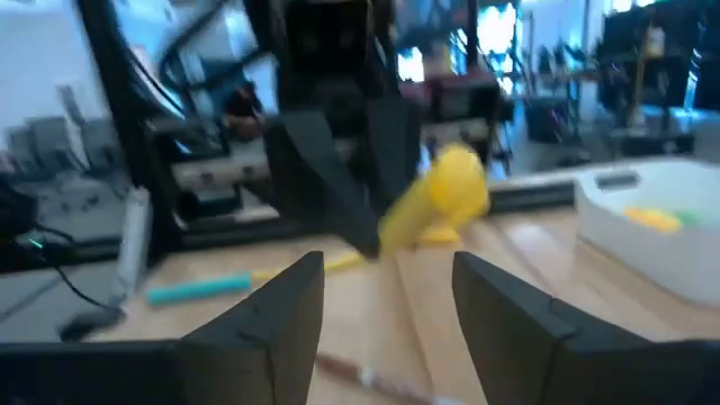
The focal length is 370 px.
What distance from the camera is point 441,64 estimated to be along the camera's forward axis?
109.3 centimetres

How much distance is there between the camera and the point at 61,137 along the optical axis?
3771 mm

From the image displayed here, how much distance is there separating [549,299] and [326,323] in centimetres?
30.2

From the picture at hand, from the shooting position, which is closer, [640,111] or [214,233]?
[214,233]

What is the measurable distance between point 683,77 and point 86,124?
20.372ft

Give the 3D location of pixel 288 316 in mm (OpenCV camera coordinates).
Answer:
(-12, 20, 66)

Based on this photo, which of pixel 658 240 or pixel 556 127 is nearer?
pixel 658 240

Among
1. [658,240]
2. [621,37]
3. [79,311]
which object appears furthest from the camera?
[621,37]

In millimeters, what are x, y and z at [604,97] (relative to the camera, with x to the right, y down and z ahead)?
(2725, -1184, 3978)

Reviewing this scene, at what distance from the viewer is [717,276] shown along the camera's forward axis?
1.003ft

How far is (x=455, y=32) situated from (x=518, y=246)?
58.2cm

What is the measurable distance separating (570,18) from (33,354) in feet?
16.546

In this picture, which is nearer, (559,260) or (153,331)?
(153,331)

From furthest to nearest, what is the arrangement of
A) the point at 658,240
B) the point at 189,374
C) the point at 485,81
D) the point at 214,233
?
the point at 214,233 → the point at 658,240 → the point at 485,81 → the point at 189,374

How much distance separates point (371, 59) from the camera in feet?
0.671

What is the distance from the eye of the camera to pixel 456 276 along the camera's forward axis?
10.3cm

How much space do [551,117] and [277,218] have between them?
4.298m

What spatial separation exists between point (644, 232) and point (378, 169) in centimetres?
34.2

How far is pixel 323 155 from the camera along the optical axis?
0.158 meters

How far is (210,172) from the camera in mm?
192

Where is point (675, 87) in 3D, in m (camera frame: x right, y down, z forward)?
(3.216, -1.189, 3.650)

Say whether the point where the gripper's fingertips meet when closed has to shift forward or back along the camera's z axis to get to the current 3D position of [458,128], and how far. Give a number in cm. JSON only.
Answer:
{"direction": "forward", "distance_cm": 10.2}

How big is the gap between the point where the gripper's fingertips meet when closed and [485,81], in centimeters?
14.1

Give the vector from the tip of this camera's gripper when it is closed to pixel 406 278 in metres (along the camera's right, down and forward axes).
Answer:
(0.046, 0.065, 0.305)

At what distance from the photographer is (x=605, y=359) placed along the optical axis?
0.168 feet

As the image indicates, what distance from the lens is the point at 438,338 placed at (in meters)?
0.316

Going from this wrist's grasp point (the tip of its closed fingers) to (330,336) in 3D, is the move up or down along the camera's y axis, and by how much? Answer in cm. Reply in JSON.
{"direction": "down", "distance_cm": 10.2}
